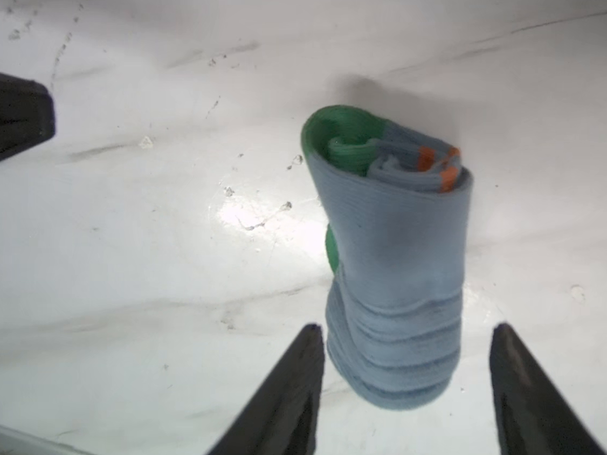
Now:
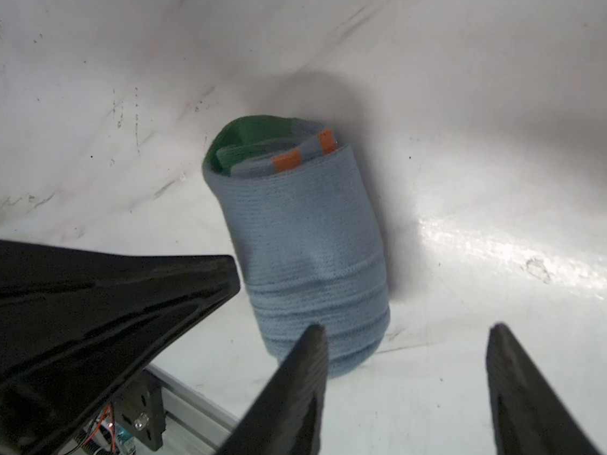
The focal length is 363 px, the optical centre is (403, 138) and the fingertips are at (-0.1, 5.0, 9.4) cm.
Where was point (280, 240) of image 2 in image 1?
[415, 261]
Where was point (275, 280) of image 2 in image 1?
[406, 302]
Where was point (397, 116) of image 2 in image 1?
[493, 146]
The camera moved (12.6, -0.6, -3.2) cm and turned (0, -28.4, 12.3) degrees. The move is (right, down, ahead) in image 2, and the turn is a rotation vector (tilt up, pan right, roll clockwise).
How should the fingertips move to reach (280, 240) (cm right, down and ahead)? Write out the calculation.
In image 1: (415, 261)
Lens distortion: small
Without the rotation = (415, 261) rotated by (0, 28.4, -12.3) degrees = (647, 255)
Disparity in x = 647 − 280 = 367 px
Pixels from centre = 647 − 403 = 244 px
Depth = (focal length × move right − pixels from centre × move ahead) ÷ disparity = (363 × 12.6 − 244 × (-3.2)) ÷ 367 = (4573.8 − (-780.8)) ÷ 367 = 5354.6 ÷ 367 = 14.6 cm
Right of the camera ≈ -5.0 cm
Down from the camera ≈ 3.8 cm
From the fingertips = (right, down, depth) − fingertips = (-5.0, 3.8, 14.6) − (-0.1, 5.0, 9.4) = (-4.9, -1.2, 5.2) cm
If I closed now, would that point be between the fingertips? no
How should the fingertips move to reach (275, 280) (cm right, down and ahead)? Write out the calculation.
In image 1: (406, 302)
Lens distortion: small
Without the rotation = (406, 302) rotated by (0, 28.4, -12.3) degrees = (646, 303)
Disparity in x = 646 − 275 = 371 px
Pixels from centre = 646 − 403 = 243 px
Depth = (focal length × move right − pixels from centre × move ahead) ÷ disparity = (363 × 12.6 − 243 × (-3.2)) ÷ 371 = (4573.8 − (-777.6)) ÷ 371 = 5351.4 ÷ 371 = 14.4 cm
Right of the camera ≈ -5.1 cm
Down from the camera ≈ 5.3 cm
From the fingertips = (right, down, depth) − fingertips = (-5.1, 5.3, 14.4) − (-0.1, 5.0, 9.4) = (-5.0, 0.3, 5.0) cm
If I closed now, would that point be between the fingertips? no
